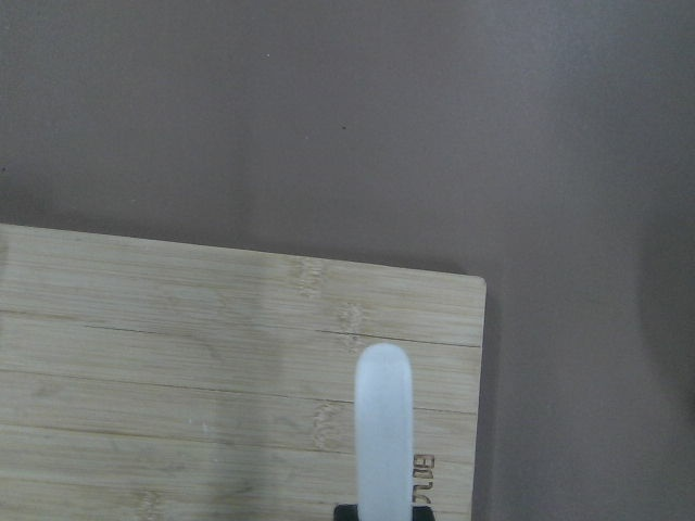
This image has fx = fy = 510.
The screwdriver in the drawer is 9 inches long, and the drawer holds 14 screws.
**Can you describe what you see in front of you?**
I see a light wooden board with visible grain and some dark markings, lying on a plain grey-brown surface. A long, white piece with a rounded end reaches up over the board from the bottom edge of the picture. The rest of the surface looks mostly empty.

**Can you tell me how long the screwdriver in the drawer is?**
The screwdriver in the drawer is 9 inches long.

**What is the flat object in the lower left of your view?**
A wooden cutting board

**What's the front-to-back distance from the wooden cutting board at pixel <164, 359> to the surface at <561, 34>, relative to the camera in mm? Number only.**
52

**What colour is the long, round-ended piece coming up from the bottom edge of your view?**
White

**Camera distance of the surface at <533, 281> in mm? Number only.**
262

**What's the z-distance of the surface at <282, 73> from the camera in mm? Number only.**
260

